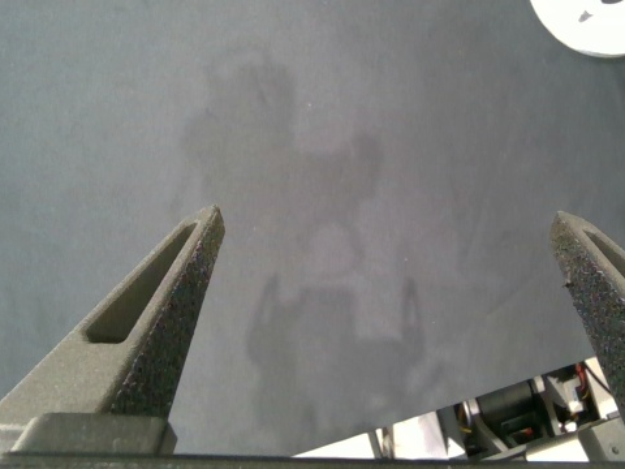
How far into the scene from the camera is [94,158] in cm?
34.0

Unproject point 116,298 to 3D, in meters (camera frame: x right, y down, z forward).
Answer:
(-0.039, 0.013, 0.089)

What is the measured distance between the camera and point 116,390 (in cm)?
7.1

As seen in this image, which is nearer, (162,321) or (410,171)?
(162,321)

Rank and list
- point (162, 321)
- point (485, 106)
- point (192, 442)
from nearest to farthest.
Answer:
1. point (162, 321)
2. point (192, 442)
3. point (485, 106)

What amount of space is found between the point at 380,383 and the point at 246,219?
165 millimetres

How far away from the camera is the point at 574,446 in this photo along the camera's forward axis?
1.183ft

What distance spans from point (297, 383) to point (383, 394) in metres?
0.067

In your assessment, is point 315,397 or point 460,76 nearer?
point 315,397

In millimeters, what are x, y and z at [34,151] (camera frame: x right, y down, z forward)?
(-211, -63, 340)

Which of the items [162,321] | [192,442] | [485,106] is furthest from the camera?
[485,106]

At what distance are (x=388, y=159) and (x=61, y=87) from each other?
0.857 ft

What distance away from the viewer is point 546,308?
0.329 metres

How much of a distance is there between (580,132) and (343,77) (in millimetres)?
209

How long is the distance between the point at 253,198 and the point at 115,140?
115 millimetres

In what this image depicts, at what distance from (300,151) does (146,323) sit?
0.271m

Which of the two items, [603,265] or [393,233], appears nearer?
[603,265]

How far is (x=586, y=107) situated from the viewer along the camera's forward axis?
1.129 ft

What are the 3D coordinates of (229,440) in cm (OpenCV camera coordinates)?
(-6.1, 15.5, 32.2)

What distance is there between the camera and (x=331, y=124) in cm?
34.3

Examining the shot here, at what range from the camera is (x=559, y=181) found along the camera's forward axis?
338mm

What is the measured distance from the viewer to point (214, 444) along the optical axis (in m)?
0.322

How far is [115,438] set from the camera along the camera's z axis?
0.063m
